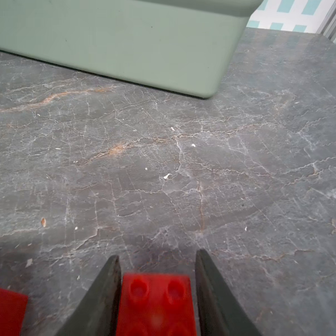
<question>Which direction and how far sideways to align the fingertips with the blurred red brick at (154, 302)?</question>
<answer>0.001 meters left</answer>
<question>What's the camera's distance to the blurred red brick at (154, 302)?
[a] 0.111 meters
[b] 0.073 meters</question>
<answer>b</answer>
